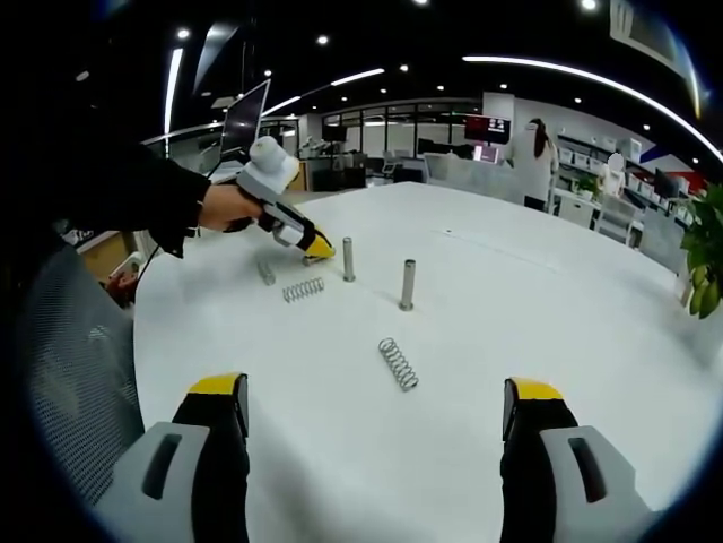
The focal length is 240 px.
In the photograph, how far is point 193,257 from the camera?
39.8 centimetres

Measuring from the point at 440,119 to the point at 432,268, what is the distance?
6.24 m

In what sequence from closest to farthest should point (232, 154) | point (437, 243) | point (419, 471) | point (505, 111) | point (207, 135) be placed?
point (419, 471)
point (437, 243)
point (232, 154)
point (505, 111)
point (207, 135)

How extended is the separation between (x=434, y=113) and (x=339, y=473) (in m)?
6.61

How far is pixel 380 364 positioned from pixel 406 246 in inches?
10.48

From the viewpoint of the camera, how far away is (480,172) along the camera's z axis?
164.9 centimetres

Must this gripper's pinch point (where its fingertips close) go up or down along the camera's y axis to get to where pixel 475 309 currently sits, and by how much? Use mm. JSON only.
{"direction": "up", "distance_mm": 23}

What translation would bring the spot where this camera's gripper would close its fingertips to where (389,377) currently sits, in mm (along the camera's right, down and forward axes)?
(11, 22, 62)

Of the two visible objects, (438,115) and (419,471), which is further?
(438,115)

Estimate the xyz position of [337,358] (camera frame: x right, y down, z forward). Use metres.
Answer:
(-0.031, 0.073, 0.206)

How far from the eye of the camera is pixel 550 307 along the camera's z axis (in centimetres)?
25.9

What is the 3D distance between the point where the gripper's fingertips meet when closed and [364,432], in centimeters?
5.2

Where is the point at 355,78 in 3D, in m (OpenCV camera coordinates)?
(-0.352, -4.312, 3.899)

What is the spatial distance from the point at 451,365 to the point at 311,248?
24.3 cm

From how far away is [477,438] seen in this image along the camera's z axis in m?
0.13

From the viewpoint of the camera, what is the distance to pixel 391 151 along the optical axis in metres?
5.61

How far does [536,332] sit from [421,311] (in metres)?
0.14

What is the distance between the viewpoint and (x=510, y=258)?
388mm

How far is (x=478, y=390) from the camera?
169mm

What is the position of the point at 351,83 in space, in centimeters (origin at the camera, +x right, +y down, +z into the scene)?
(-46.6, -461.5, 433.6)

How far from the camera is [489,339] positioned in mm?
219

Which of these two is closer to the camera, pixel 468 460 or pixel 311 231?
pixel 468 460

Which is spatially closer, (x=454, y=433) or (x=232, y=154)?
(x=454, y=433)

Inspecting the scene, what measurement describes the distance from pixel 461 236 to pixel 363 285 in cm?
27.2

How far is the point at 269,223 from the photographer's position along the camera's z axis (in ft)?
0.97

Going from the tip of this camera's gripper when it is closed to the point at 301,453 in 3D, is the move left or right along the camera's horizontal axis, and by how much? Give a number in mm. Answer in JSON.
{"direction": "left", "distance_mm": 52}

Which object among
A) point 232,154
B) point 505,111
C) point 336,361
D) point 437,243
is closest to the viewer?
point 336,361
